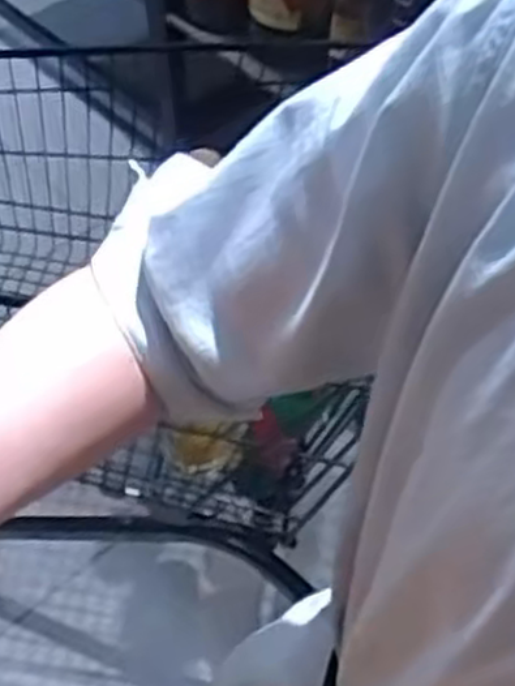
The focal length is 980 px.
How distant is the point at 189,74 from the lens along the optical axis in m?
1.964

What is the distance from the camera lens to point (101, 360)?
0.423 m

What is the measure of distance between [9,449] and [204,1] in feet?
4.940

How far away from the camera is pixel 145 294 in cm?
43.2

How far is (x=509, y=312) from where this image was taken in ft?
0.955

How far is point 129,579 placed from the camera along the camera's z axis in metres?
1.588

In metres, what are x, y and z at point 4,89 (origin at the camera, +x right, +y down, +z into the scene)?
(-0.303, -0.307, 1.218)

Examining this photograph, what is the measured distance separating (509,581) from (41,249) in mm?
1169

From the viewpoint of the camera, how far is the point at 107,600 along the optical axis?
5.145 feet

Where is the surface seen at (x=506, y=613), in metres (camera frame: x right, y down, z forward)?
(0.077, 0.084, 0.299)

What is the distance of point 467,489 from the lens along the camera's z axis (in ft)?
1.024

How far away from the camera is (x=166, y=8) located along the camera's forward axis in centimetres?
174.8

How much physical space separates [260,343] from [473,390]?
0.118 meters

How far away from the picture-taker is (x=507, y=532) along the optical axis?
0.969ft

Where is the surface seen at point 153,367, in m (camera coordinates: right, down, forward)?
(-0.046, 0.011, 0.442)

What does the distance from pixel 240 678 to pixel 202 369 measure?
259mm
